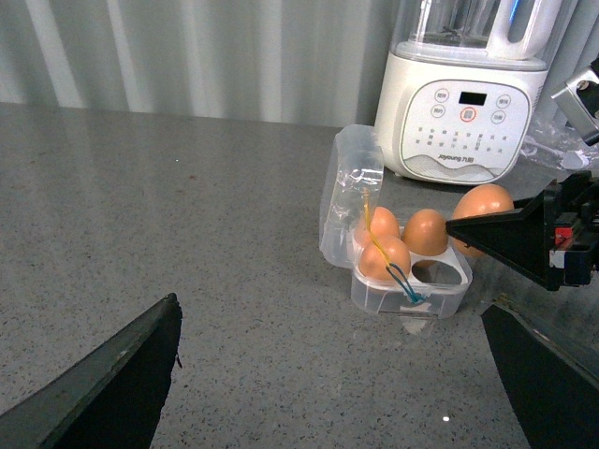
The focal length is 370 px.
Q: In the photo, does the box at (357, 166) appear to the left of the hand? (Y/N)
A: N
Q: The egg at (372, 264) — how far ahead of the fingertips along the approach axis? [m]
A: 0.170 m in the pointing direction.
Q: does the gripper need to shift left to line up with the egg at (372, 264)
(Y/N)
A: N
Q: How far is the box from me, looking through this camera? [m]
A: 0.287 m from the camera.
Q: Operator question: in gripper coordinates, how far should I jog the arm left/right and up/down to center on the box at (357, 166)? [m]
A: Go 0.036 m right and 0.032 m down.
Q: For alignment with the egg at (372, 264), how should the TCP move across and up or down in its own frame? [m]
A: Move 0.051 m right and 0.105 m down.
